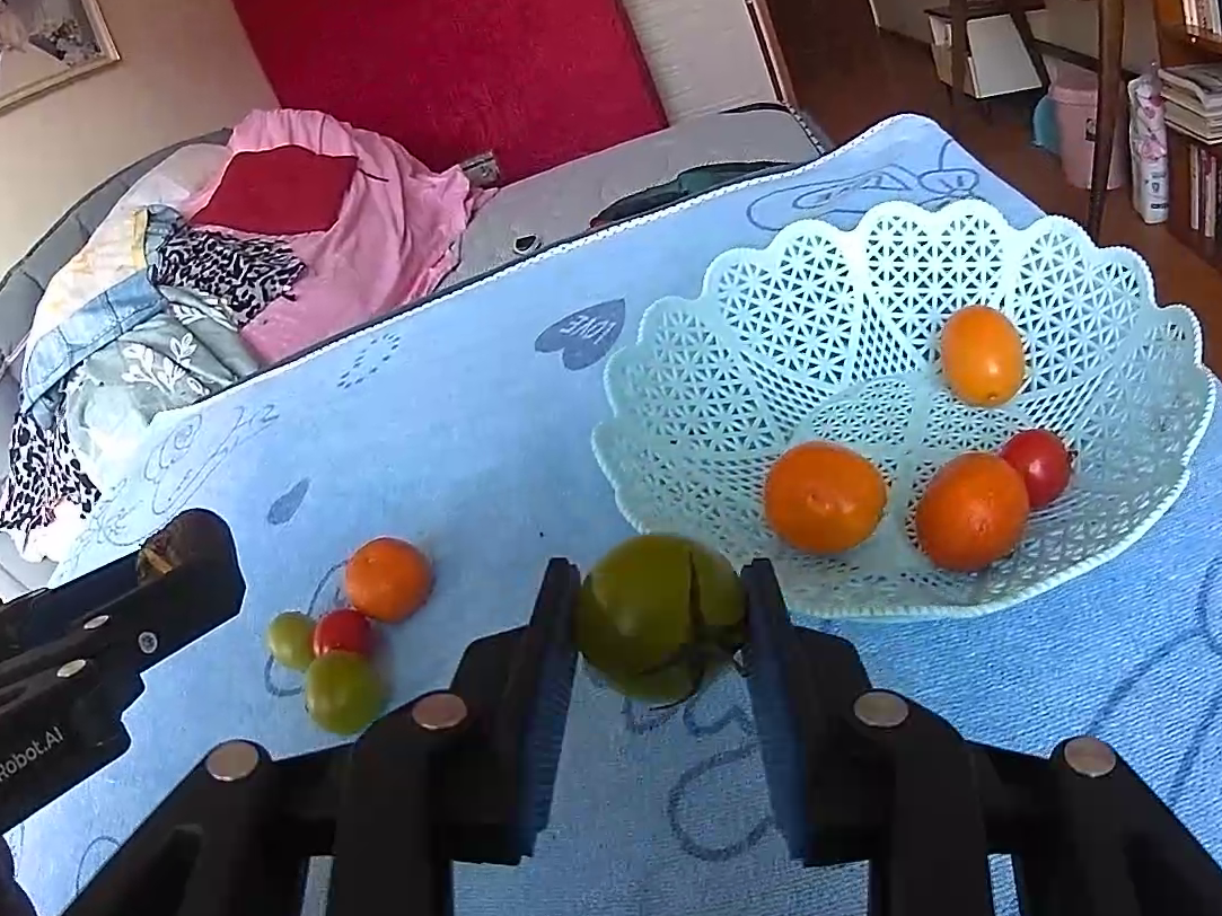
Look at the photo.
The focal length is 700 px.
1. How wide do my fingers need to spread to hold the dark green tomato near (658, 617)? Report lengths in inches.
1.1 in
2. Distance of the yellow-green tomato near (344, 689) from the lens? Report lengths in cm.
23.4 cm
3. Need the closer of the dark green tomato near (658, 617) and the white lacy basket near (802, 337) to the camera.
the dark green tomato
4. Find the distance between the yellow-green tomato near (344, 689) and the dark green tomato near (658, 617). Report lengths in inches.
7.5 in
